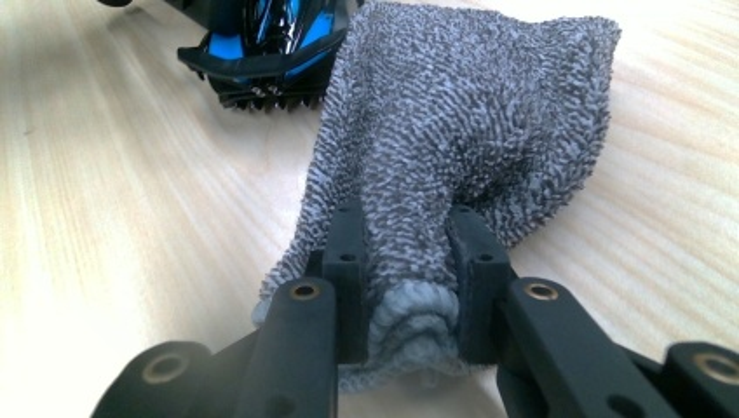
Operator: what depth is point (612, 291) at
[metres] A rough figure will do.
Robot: Point (612, 291) sits about 0.11 metres away.
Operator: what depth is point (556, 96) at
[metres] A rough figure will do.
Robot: Point (556, 96) sits about 0.10 metres away.
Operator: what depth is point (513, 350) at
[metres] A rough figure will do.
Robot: Point (513, 350) sits about 0.07 metres away.
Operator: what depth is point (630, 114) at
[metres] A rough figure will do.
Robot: Point (630, 114) sits about 0.14 metres away.
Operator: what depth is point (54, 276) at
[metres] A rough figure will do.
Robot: Point (54, 276) sits about 0.14 metres away.
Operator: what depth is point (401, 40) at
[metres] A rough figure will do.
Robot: Point (401, 40) sits about 0.10 metres away.
